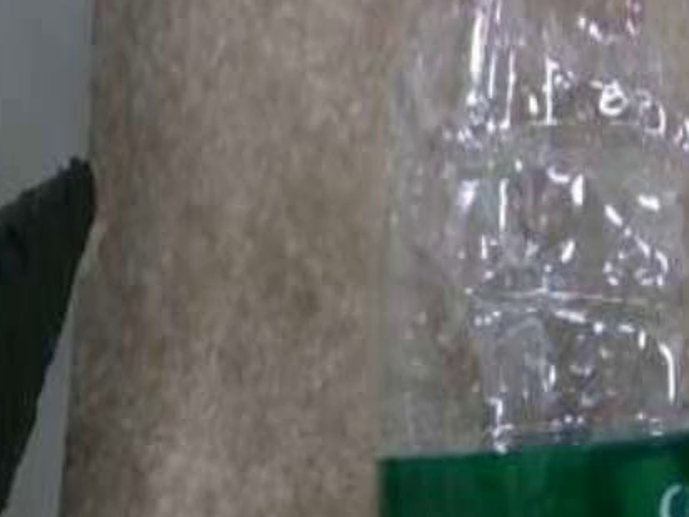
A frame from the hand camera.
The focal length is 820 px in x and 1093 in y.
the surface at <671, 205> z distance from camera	4.8 in
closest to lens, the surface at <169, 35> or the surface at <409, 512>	the surface at <409, 512>
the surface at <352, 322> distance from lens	7.0 in
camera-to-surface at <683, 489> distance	4.2 in
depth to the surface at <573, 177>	4.9 in
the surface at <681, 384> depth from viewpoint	4.6 in
